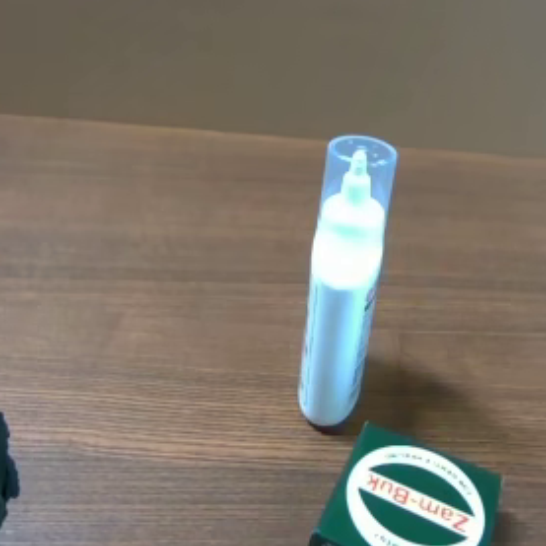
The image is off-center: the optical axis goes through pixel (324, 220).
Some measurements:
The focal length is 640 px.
What is the camera-relative position of the small spray bottle, in centimetres, with the axes x forward, y left, z up?
(27.1, -1.5, 1.8)
